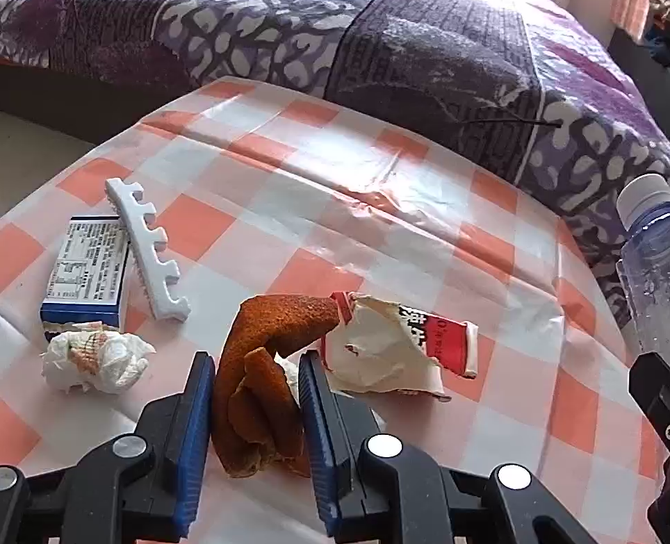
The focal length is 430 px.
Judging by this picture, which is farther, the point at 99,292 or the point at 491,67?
the point at 491,67

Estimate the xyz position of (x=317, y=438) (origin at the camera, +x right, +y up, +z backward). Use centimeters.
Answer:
(-0.3, -3.5, -8.5)

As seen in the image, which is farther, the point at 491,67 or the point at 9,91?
the point at 9,91

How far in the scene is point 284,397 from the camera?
0.10 m

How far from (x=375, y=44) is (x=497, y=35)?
0.845ft

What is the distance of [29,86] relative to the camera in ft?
2.33

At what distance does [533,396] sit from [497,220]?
183 mm

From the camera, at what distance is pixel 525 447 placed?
10.06 inches

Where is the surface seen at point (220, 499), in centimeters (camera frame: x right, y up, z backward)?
(-5.8, -12.6, -20.5)

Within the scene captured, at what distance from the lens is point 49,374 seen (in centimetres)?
20.1

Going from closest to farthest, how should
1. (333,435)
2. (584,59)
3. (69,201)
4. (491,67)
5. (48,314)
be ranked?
1. (333,435)
2. (48,314)
3. (69,201)
4. (491,67)
5. (584,59)

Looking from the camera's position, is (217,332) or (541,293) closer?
(217,332)

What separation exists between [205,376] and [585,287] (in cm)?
40.1

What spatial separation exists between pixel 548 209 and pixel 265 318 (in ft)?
1.47

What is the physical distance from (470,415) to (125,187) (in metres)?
0.31

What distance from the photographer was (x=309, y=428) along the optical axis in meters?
0.09

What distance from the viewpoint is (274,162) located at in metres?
0.38

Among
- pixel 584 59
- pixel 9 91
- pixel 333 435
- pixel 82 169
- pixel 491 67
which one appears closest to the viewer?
pixel 333 435

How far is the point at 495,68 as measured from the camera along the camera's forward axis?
0.47 m

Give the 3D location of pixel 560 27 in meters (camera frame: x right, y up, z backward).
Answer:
(0.599, 0.591, -0.840)

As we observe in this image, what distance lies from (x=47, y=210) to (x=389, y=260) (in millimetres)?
292

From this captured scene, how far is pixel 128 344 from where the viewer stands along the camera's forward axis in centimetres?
22.1

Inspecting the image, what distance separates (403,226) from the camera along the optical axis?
1.169 ft
